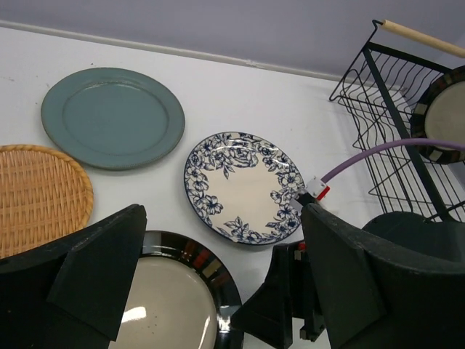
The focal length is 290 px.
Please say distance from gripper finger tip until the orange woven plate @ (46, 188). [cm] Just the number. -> 33.6
